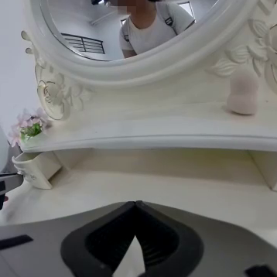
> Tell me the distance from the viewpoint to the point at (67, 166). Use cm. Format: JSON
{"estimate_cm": 24.6}
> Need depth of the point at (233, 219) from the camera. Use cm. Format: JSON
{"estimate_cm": 9.8}
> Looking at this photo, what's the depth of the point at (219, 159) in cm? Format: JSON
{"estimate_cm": 17.3}
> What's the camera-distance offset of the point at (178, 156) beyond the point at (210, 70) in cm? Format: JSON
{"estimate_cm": 5.4}
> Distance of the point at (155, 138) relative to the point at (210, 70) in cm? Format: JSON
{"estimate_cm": 14.6}
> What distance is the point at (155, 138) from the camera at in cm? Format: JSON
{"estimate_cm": 11.6}
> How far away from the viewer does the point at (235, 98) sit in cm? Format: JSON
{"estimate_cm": 11.0}
